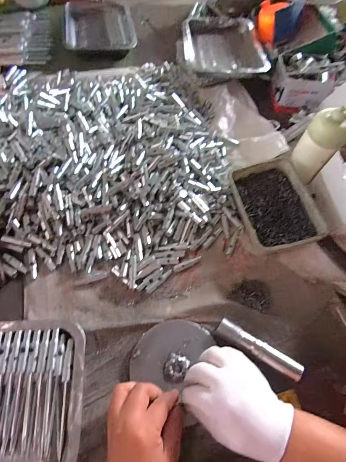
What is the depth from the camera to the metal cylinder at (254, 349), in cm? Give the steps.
Opposite edges: (219, 324), (302, 375)
Actual size parallel to the image plane ~ 13.7 cm
Size in the image = sqrt((302 - 219)**2 + (375 - 324)**2) = 97 px
Focal length ~ 270 px
Distance from the camera = focal length * actual size / size in the image = 270 * 13.7 / 97 = 38.1 cm
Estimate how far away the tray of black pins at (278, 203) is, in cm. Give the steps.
Opposite edges: (262, 163), (293, 246)
Actual size parallel to the image plane ~ 16.0 cm
Size in the image = sqrt((293 - 262)**2 + (246 - 163)**2) = 89 px
Distance from the camera = focal length * actual size / size in the image = 270 * 16.0 / 89 = 48.5 cm
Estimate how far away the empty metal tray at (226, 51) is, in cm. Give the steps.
Opposite edges: (183, 54), (266, 54)
Actual size parallel to the image plane ~ 20.5 cm
Size in the image = 266 - 183 = 83 px
Distance from the camera = focal length * actual size / size in the image = 270 * 20.5 / 83 = 66.7 cm
